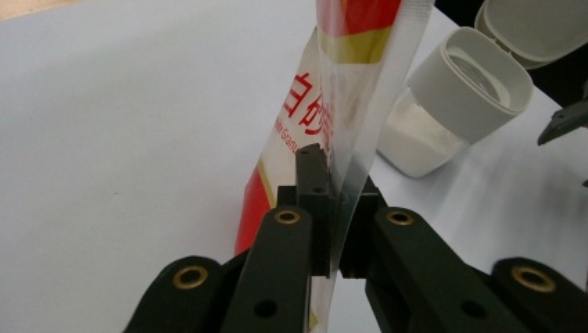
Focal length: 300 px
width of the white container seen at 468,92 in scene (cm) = 6.9
